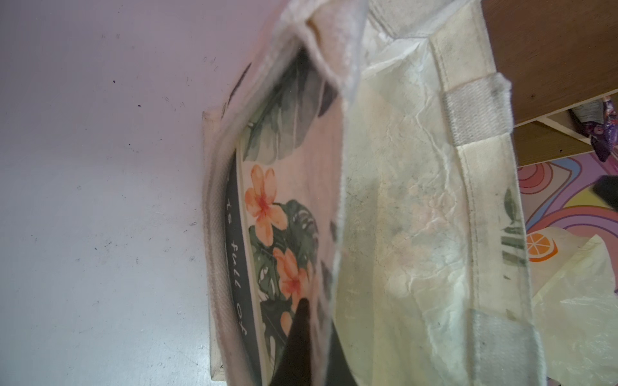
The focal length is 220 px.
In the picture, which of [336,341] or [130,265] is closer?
[336,341]

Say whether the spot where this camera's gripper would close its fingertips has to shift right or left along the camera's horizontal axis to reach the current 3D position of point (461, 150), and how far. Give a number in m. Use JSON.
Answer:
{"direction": "right", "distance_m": 0.106}

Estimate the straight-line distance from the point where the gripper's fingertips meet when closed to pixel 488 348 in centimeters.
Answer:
14.2

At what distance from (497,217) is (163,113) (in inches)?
13.79

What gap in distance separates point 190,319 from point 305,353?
24.9 centimetres

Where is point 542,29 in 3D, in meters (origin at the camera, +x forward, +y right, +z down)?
(0.349, 0.376, -0.243)

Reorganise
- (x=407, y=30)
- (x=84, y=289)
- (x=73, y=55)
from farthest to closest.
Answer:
(x=73, y=55)
(x=84, y=289)
(x=407, y=30)

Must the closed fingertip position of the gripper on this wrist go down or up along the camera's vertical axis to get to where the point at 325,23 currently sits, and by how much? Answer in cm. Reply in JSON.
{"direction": "up", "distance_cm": 9.3}

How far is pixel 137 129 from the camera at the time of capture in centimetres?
25.4

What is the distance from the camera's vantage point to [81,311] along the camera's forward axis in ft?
0.698

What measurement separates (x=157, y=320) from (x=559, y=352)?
61.8cm

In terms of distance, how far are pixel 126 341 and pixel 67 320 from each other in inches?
2.15

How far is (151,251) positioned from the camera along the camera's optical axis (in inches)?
9.56

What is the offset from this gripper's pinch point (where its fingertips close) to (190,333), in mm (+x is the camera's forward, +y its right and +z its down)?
(153, -138, 103)

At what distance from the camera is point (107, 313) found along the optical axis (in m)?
0.221

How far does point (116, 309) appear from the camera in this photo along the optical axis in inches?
8.81

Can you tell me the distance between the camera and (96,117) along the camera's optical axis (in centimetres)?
23.9

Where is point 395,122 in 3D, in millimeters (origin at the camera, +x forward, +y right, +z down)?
(167, 65, -48)

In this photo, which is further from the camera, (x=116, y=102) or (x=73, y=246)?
(x=116, y=102)

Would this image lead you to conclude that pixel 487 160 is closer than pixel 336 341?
No

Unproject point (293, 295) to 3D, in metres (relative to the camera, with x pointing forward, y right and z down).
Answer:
(0.090, -0.007, 0.041)

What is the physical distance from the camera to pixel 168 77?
0.906ft

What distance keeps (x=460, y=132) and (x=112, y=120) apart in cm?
34.4

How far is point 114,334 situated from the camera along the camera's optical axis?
22.1cm

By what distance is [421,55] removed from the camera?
0.138m

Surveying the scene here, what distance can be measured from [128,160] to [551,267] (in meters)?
0.703

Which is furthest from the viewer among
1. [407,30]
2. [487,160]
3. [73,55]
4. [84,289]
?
[73,55]
